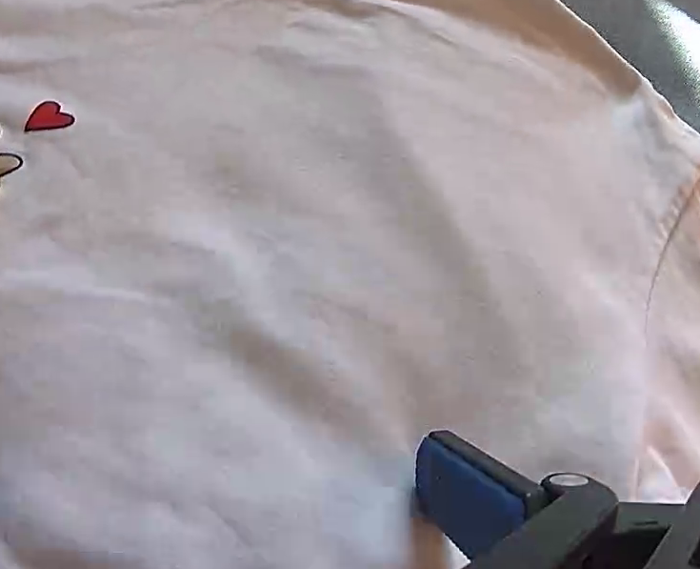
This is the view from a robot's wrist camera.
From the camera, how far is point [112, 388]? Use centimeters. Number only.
15.1
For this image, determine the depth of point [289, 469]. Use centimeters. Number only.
14.8
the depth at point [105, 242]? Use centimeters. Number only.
17.2
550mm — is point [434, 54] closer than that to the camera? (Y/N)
Y
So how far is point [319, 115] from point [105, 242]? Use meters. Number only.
0.076
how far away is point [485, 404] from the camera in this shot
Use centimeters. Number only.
16.4
